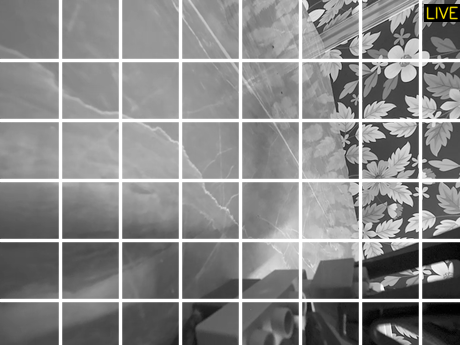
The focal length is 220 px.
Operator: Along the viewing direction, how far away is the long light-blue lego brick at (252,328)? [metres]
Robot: 0.069
